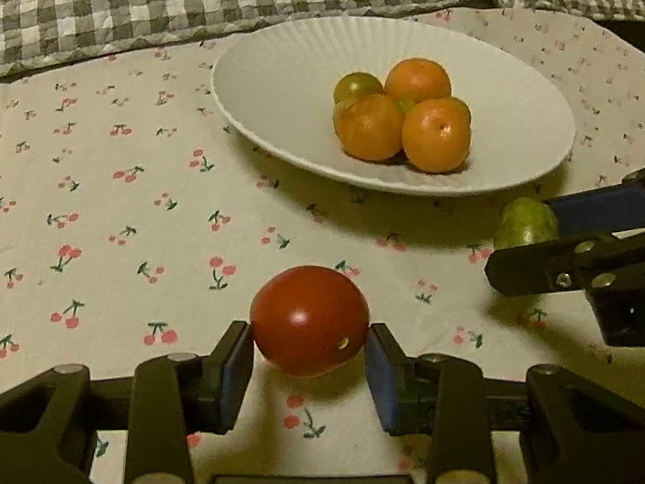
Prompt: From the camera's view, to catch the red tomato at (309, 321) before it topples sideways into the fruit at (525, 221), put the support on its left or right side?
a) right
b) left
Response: a

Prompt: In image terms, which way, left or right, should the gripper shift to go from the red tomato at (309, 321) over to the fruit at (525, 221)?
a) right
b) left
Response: a

